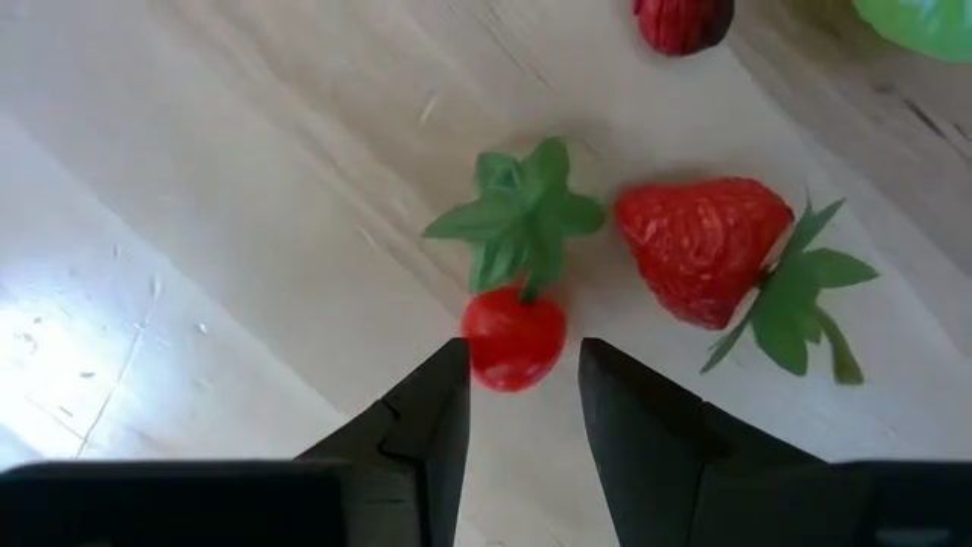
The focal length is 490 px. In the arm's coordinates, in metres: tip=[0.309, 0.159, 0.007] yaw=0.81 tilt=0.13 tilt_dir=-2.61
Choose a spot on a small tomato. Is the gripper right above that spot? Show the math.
Small tomato: at (514, 338)
Going straight down, the gripper lands at: (536, 356)
Gap right in the picture ~ -0.006 m
Gap up in the picture ~ 0.004 m
Picture right, in the arm's axes = (cos(yaw), sin(yaw)) = (cos(0.81), sin(0.81)) = (0.689, 0.724)
Picture up, in the arm's axes = (-sin(yaw), cos(yaw)) = (-0.724, 0.689)
Move = gap right * picture right + gap up * picture up = -0.006 * (0.689, 0.724) + 0.004 * (-0.724, 0.689) = (-0.007, -0.002) m
Target = tip + move = (0.309, 0.159) + (-0.007, -0.002) = (0.302, 0.157) m
Length of the move = sqrt((-0.007)**2 + (-0.002)**2) = 0.007 m
Lined up (within 0.02 m)? 0.007 < 0.02, so yes
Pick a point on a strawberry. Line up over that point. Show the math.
Strawberry: at (706, 248)
Going straight down, the gripper lands at: (536, 356)
Gap right in the picture ~ 0.033 m
Gap up in the picture ~ 0.027 m
Picture right, in the arm's axes = (cos(yaw), sin(yaw)) = (cos(0.81), sin(0.81)) = (0.689, 0.724)
Picture up, in the arm's axes = (-sin(yaw), cos(yaw)) = (-0.724, 0.689)
Move = gap right * picture right + gap up * picture up = 0.033 * (0.689, 0.724) + 0.027 * (-0.724, 0.689) = (0.003, 0.042) m
Target = tip + move = (0.309, 0.159) + (0.003, 0.042) = (0.312, 0.201) m
Length of the move = sqrt(0.003**2 + 0.042**2) = 0.042 m
Lined up before the move (within 0.02 m)? 0.042 >= 0.02, so no
